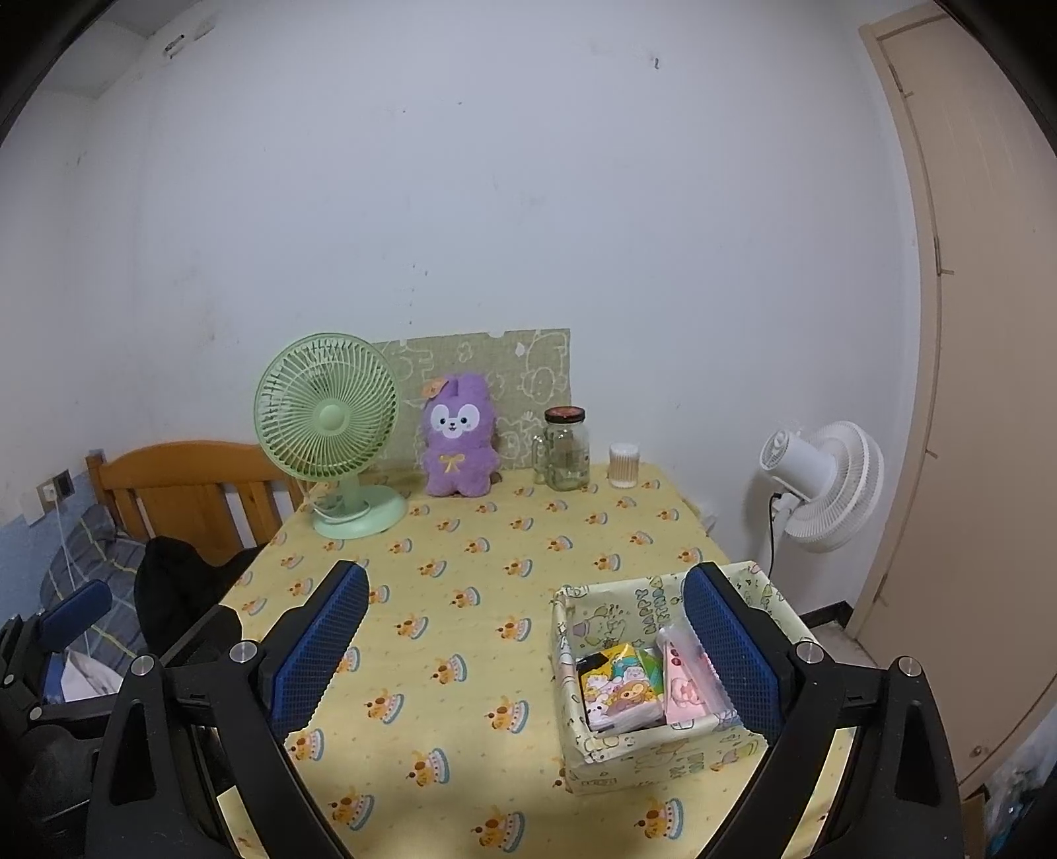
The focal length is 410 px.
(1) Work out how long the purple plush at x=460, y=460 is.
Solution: 219mm
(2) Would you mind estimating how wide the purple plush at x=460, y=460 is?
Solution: 121mm
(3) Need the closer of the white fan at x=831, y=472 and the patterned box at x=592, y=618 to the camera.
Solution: the patterned box
